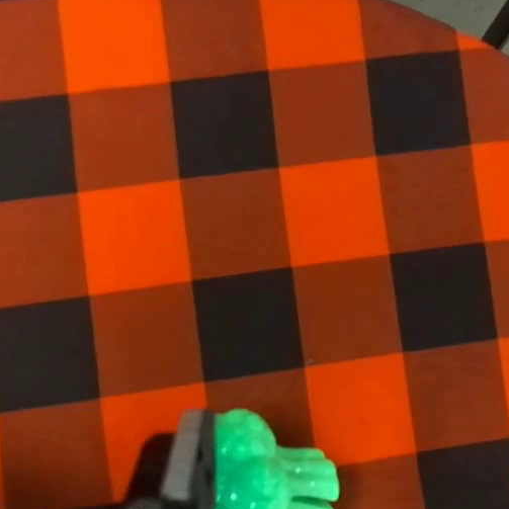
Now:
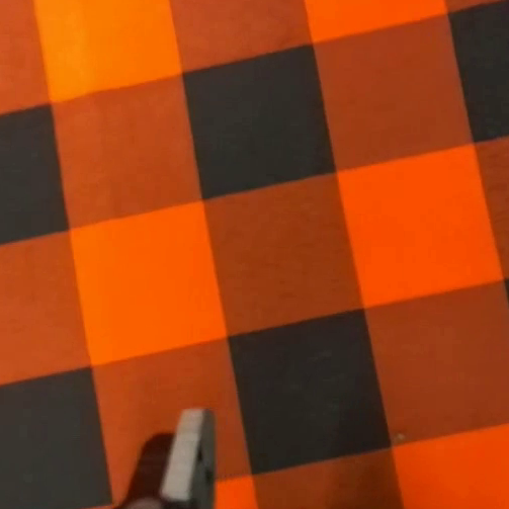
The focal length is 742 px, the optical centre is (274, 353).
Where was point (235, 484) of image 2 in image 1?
[191, 387]
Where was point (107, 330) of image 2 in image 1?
[102, 270]
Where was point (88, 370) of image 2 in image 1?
[86, 299]
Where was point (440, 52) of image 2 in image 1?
[357, 88]
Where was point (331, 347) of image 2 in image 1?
[267, 293]
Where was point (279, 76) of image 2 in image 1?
[241, 93]
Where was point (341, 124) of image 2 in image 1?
[283, 133]
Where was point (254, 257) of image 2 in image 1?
[215, 224]
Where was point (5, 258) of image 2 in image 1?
[25, 209]
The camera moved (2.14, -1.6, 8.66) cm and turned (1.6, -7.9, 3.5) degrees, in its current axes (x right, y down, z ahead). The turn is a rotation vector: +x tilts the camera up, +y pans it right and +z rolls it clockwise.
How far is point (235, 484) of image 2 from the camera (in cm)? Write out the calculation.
In image 1: (191, 387)
Lens distortion: small
Corrected for the turn = (191, 387) rotated by (-1.6, 7.9, -3.5) degrees = (296, 409)
Disparity in y = 409 - 484 = -75 px
Pixels from centre = 409 - 353 = 56 px
Depth = (focal length × move down - pixels from centre × move ahead) / disparity = (742 × (-1.6) - 56 × 8.66) / (-75) = (-1187.2 - 484.96) / (-75) = -1672.16 / (-75) = 22.3 cm
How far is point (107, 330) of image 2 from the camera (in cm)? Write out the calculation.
In image 1: (102, 270)
Lens distortion: small
Corrected for the turn = (102, 270) rotated by (-1.6, 7.9, -3.5) degrees = (203, 300)
Disparity in x = 203 - 107 = 96 px
Pixels from centre = 203 - 274 = -71 px
Depth = (focal length × move right - pixels from centre × move ahead) / disparity = (742 × 2.14 - (-71) × 8.66) / 96 = (1587.88 - (-614.86)) / 96 = 2202.74 / 96 = 22.9 cm
